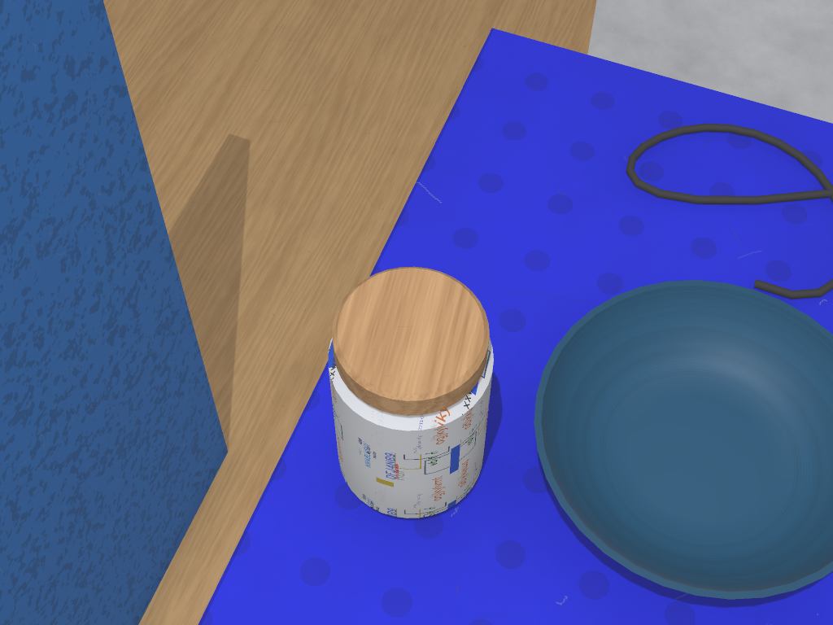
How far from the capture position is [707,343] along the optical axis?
56.5 cm

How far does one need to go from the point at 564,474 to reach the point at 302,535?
11.2cm

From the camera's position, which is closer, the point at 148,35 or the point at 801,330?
the point at 801,330

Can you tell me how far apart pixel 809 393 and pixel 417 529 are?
0.180m

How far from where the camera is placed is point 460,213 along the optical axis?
617 millimetres

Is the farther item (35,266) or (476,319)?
(35,266)

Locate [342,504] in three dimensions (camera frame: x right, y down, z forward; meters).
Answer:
(-0.031, 0.081, 0.535)

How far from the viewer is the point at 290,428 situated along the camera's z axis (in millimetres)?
1377

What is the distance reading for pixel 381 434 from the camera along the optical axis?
1.526ft

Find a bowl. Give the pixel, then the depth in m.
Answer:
(695, 437), 0.548 m

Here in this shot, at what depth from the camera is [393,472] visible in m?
0.489

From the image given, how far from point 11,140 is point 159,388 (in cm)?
39.4

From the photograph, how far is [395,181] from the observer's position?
5.117ft

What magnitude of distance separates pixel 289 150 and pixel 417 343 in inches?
45.73

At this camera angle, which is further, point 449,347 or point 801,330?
point 801,330

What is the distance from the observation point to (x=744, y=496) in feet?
1.749

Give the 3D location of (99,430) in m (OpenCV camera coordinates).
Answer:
(-0.255, 0.095, 1.019)

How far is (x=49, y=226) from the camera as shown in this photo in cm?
83.6
